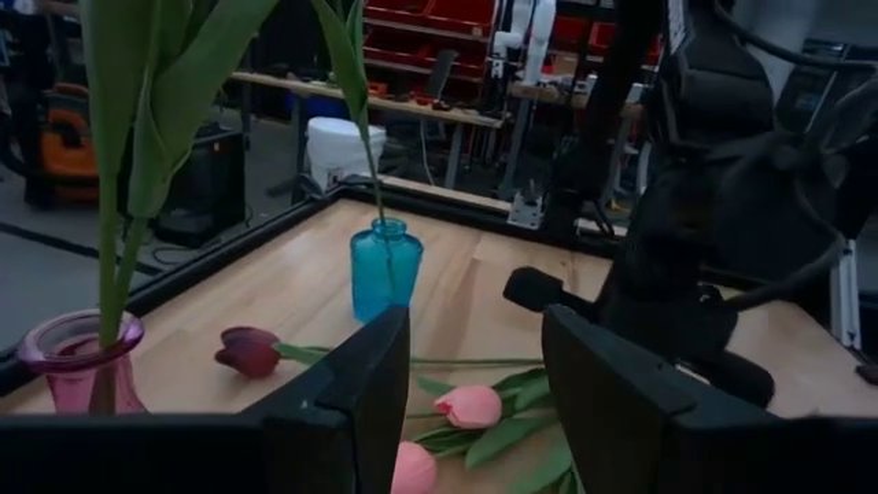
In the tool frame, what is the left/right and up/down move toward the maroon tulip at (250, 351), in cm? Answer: Left 15.9 cm; down 13.5 cm.
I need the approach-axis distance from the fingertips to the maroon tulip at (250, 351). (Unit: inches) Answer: 7.8 in.
